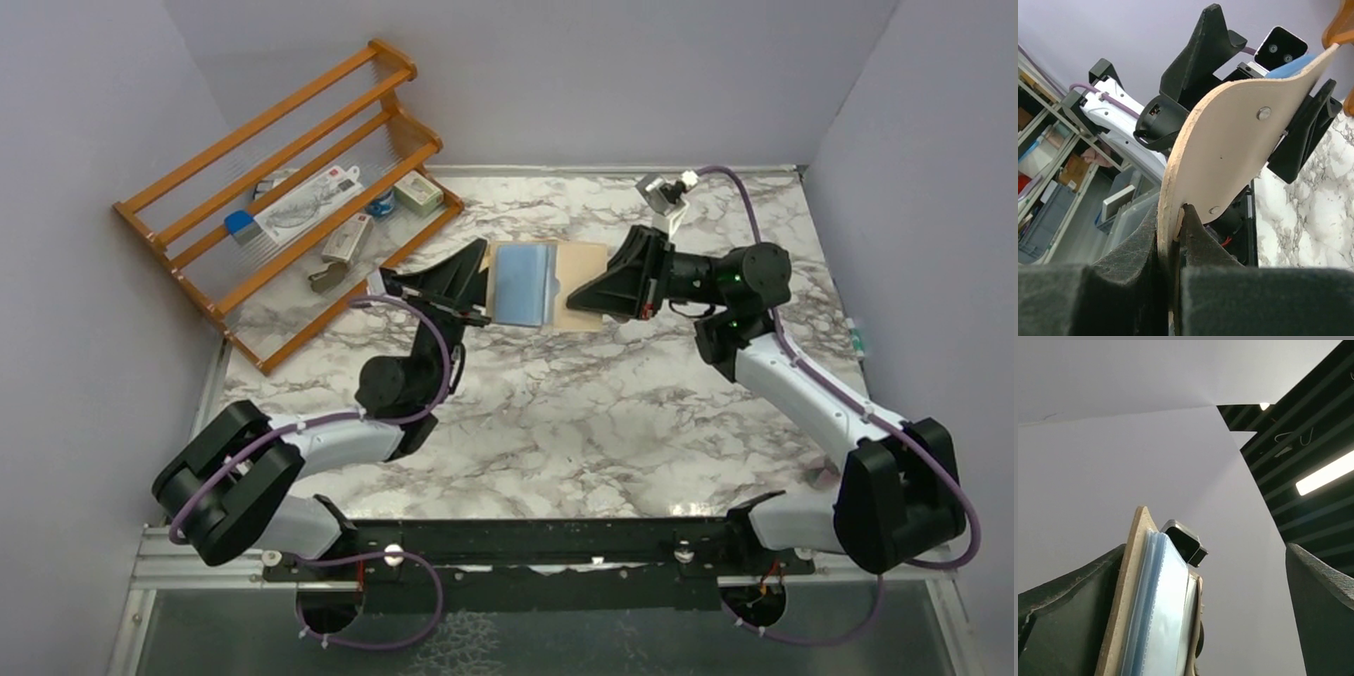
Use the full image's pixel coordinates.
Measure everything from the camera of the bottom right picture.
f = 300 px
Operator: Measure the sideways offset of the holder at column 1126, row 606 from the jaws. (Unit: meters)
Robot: Left 0.031m
